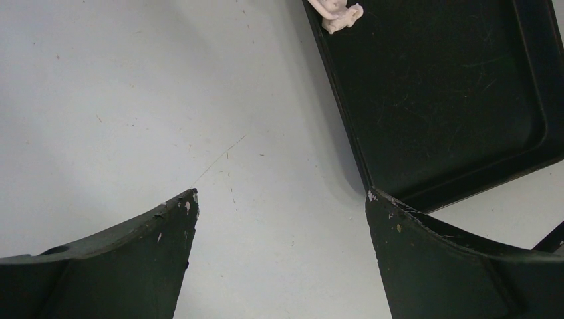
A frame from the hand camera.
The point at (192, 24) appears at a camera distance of 0.278 metres.
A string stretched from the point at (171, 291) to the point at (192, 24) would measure 0.251 metres.
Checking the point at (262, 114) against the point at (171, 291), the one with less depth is the point at (171, 291).
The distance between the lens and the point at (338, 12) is 0.274 metres.
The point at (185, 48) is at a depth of 0.279 metres.
